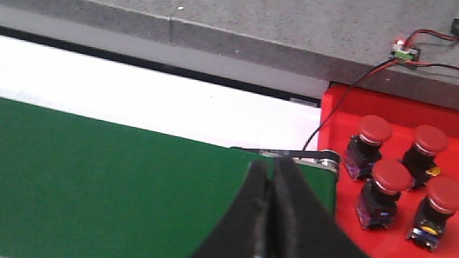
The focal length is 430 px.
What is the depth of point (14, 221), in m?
0.34
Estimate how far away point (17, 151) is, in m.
0.39
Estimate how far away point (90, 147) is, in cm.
40.0
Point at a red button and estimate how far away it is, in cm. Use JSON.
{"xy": [376, 129], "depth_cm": 46.2}
